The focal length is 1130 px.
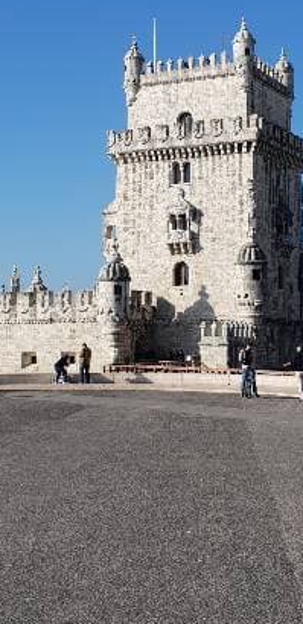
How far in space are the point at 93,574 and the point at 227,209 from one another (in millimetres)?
42760

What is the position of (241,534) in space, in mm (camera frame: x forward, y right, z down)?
(13418, 1041, 2575)

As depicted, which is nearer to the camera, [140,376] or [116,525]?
[116,525]

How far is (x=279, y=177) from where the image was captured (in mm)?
55875

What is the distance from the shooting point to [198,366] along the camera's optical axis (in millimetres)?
51187

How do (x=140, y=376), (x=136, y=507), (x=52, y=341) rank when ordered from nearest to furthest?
1. (x=136, y=507)
2. (x=140, y=376)
3. (x=52, y=341)

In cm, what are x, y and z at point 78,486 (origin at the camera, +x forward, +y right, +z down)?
(1670, -106, 252)

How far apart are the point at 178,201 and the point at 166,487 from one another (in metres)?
38.4

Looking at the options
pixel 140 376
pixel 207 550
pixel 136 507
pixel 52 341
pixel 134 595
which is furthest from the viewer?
pixel 52 341

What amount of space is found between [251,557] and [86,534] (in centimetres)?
204

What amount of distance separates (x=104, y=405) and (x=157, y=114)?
27.0 m

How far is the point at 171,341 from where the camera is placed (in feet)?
178

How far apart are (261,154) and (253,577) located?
1695 inches

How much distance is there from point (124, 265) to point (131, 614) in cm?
4212

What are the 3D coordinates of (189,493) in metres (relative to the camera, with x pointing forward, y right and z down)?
(16.19, 0.53, 2.54)

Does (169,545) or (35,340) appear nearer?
(169,545)

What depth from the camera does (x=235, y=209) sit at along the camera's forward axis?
53.1 m

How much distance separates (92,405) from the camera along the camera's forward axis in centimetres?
3234

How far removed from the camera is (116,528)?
13.6 metres

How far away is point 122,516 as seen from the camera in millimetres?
14325

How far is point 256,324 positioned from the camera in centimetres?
5205

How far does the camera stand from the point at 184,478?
17.6m
